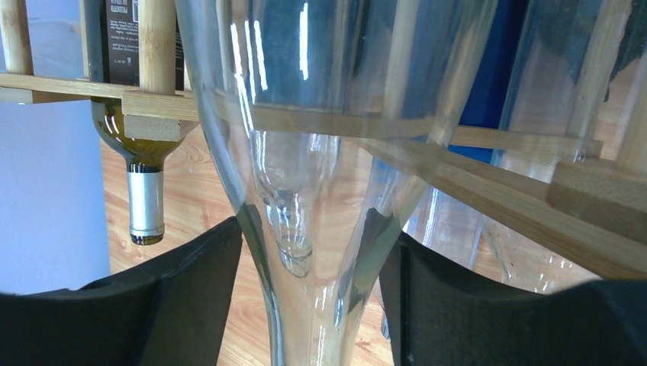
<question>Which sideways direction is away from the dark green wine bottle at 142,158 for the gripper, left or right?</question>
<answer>right</answer>
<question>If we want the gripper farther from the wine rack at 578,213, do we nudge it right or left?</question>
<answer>left</answer>
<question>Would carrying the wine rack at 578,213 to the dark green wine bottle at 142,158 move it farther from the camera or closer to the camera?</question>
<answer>farther</answer>
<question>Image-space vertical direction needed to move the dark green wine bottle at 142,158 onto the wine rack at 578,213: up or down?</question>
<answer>down</answer>
